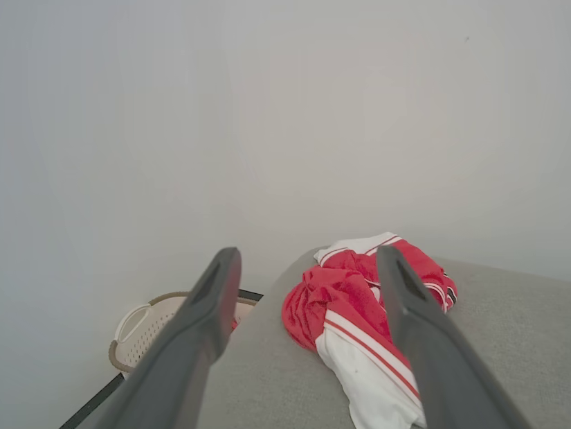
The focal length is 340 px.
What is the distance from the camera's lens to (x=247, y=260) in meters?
0.977

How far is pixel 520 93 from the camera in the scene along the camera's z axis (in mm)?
551

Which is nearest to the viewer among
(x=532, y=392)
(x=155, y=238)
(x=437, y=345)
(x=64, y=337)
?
(x=437, y=345)

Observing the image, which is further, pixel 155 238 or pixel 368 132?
pixel 155 238

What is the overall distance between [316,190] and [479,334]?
0.492 m

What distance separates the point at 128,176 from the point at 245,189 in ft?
0.882

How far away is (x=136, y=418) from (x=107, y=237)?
737mm

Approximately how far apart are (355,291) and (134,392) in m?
0.334

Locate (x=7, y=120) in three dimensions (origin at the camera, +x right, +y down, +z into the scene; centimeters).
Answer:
(-42.6, -14.4, 54.6)

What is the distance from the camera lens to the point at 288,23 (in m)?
0.679

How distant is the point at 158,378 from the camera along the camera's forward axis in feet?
0.215

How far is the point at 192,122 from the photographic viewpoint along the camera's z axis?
2.884 feet

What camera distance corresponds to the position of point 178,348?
72mm

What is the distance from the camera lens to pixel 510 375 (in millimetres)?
316

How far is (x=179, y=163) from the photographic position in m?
0.870

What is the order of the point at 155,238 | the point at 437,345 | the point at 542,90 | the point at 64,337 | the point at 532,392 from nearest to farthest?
the point at 437,345
the point at 532,392
the point at 542,90
the point at 64,337
the point at 155,238

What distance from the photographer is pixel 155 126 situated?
0.795m

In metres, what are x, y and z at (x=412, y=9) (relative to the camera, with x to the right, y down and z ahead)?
(0.221, -0.357, 0.577)

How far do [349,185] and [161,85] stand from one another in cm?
48.2

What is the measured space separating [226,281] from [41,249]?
25.36 inches

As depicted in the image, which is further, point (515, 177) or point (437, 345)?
point (515, 177)

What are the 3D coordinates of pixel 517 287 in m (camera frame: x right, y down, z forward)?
(0.326, 0.103, 0.445)

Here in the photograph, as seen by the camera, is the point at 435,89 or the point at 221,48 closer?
the point at 435,89
